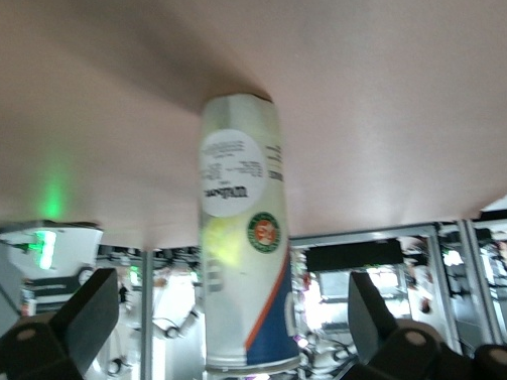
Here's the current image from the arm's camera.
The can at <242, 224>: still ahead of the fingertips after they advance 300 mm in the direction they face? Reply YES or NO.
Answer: NO
